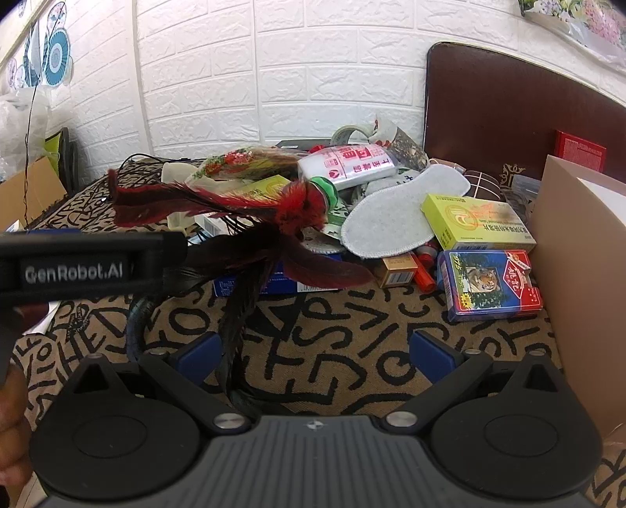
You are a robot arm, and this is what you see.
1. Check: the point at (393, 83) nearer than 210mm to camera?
no
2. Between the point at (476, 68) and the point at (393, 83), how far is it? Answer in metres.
0.140m
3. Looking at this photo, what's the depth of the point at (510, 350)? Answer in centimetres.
16.2cm
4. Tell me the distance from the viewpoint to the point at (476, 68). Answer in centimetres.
32.1cm
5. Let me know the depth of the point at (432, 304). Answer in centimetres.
20.4cm
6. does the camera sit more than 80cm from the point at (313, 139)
no
